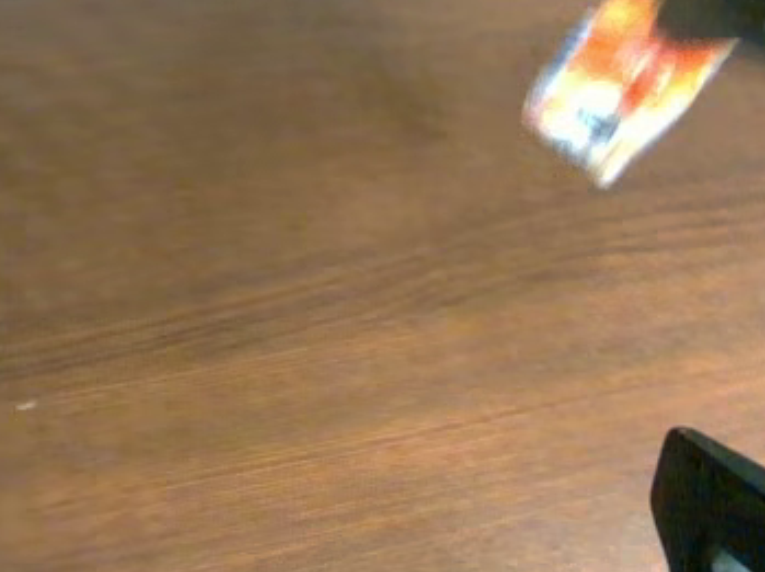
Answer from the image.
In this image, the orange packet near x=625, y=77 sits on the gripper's right.
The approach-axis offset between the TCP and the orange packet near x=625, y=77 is 21.3 centimetres.
